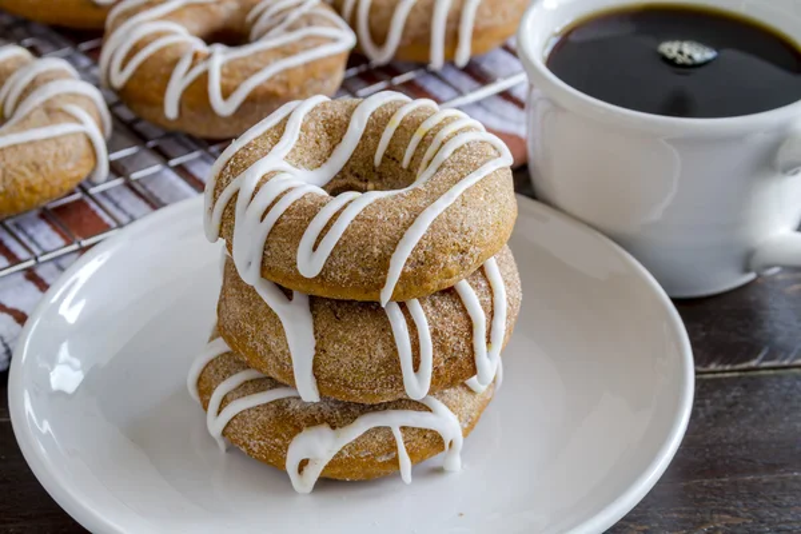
[request] In the real world, how long is the glazed donut at (363, 199)?
[reply] ~3.0 in
[request] In the real world, how long is the bottom donut at (329, 425)?
[reply] ~2.9 in
[request] Determine the physical width of the stack of donuts.
[reply] ~3.2 in
